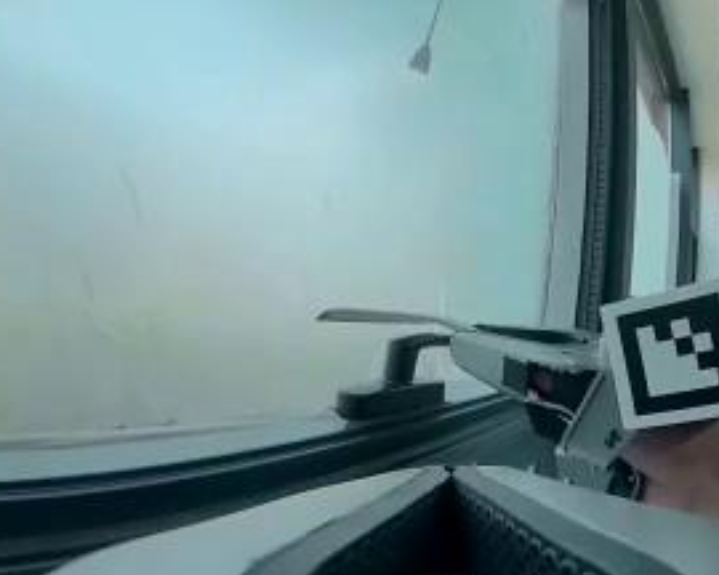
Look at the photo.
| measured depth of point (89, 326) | 22 centimetres |
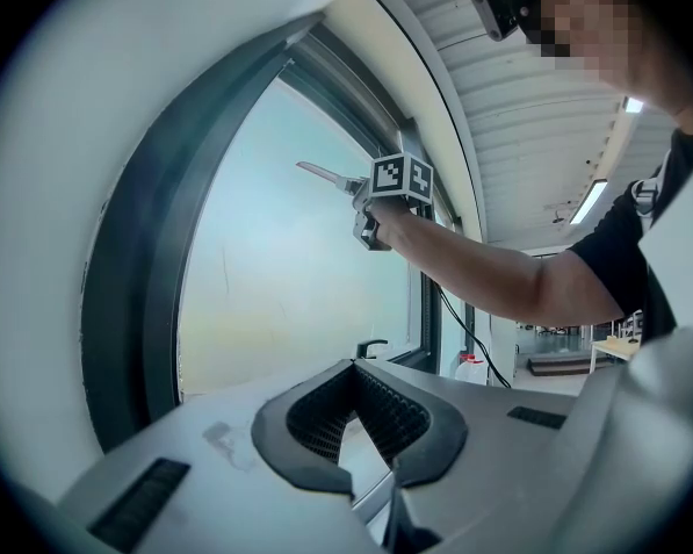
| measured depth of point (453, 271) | 22 centimetres |
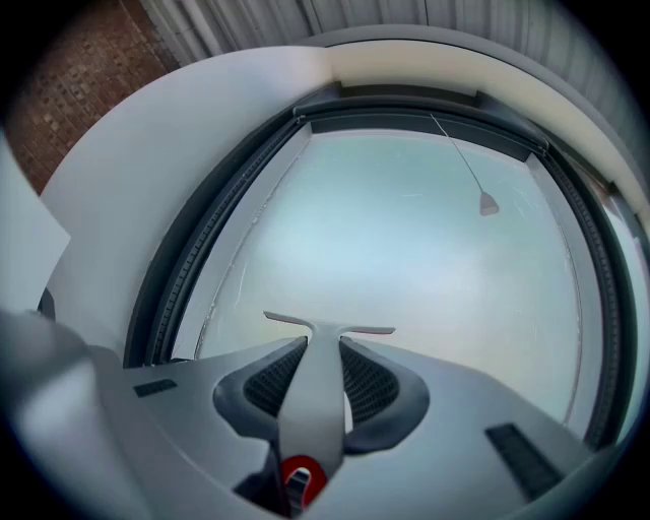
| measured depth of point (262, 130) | 34 centimetres |
